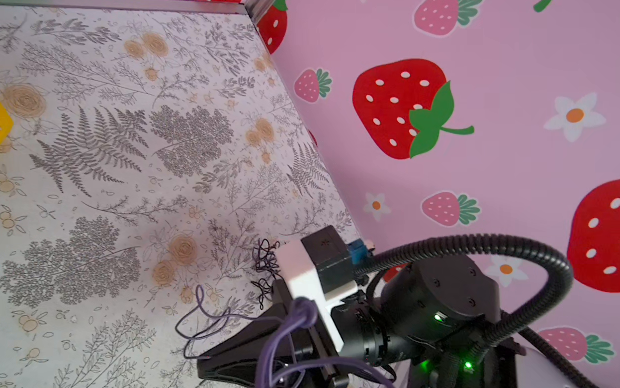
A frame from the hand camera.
Tell me if point <126, 291> is nearer to the camera than 740 mm.
Answer: Yes
Report the point-to-point distance between point <12, 13> and point <49, 85>. [mm]
Answer: 90
From the camera's viewpoint, is point <257, 52> closer in than point <178, 355>?
Answer: No
What's the camera depth reading for point <12, 13>? [mm]
Answer: 360
depth from camera for point <398, 204>
[mm]
Answer: 729
